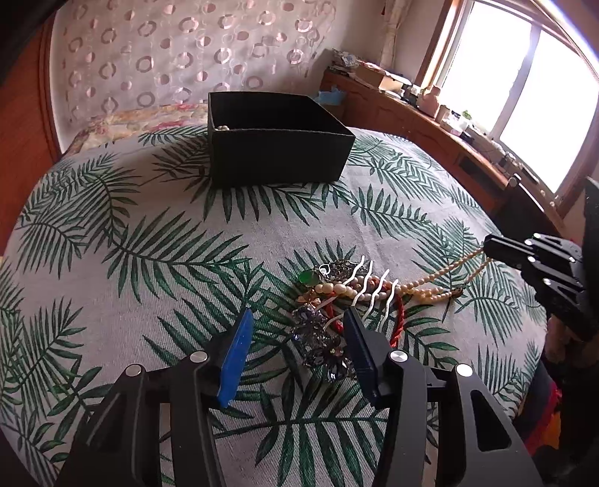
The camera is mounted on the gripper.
### Estimate depth: point (133, 197). Tell me briefly.
The camera is 16.2 centimetres from point (133, 197).

### What's the range from the camera to the green stone? Tell me briefly.
14.6 centimetres, roughly.

### Can you tell how far point (147, 316) is from the camera? Tell me briefly.
Its depth is about 11.2 centimetres.

### Let me check the distance from the wooden sideboard at (431, 127) to point (345, 292). Tell me briefly.
Around 143.4 centimetres, point to point.

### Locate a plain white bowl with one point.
No plain white bowl in view, so I can't say.

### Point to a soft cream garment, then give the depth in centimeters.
I don't see any soft cream garment in this image.

